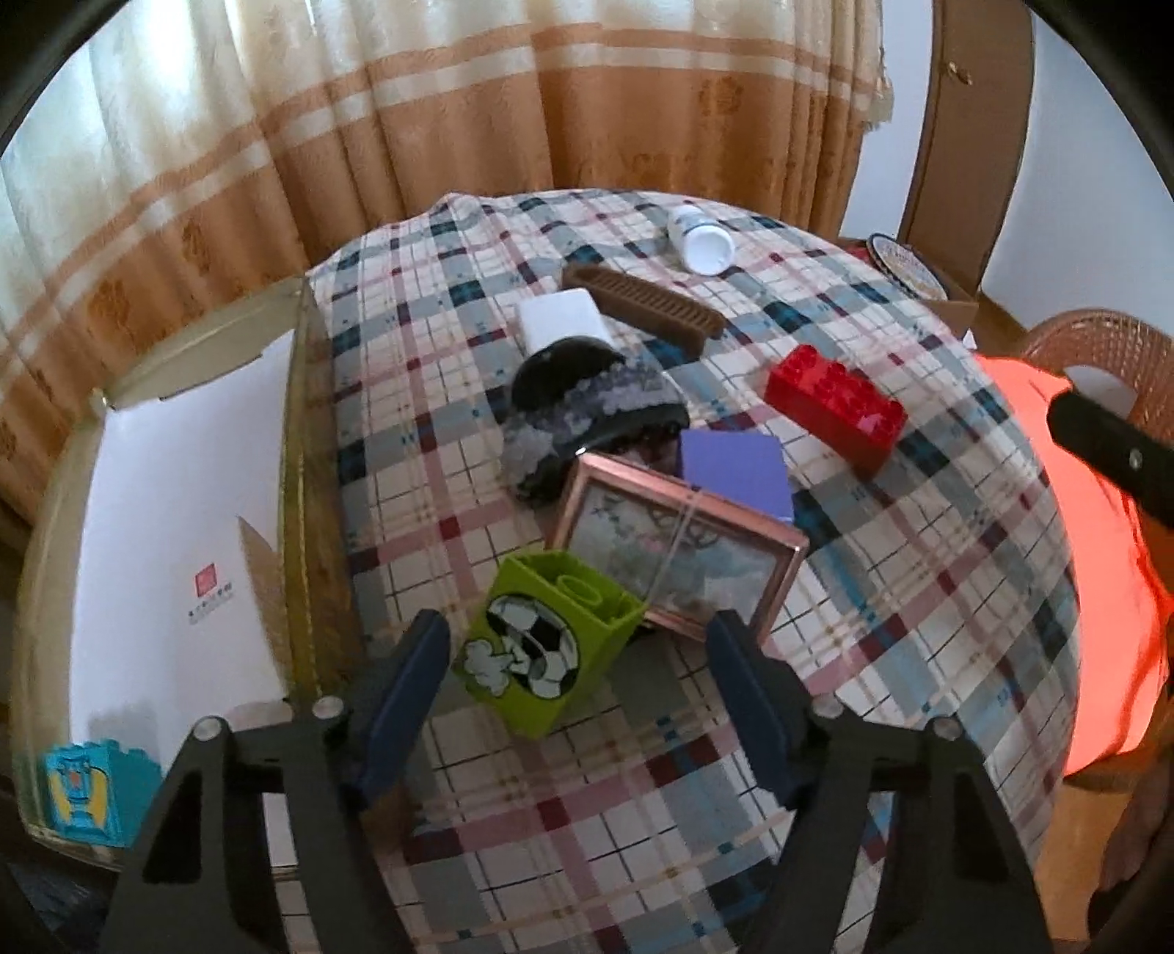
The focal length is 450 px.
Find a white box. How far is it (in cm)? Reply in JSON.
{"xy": [563, 318], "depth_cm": 19.6}
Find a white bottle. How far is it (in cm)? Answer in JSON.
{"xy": [701, 239], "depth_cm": 22.7}
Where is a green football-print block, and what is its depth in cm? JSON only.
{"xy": [547, 653], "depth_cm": 10.0}
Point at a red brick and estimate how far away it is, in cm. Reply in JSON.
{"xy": [833, 406], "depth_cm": 16.1}
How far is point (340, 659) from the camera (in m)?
0.113
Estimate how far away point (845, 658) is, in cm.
12.3
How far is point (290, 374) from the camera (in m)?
0.148
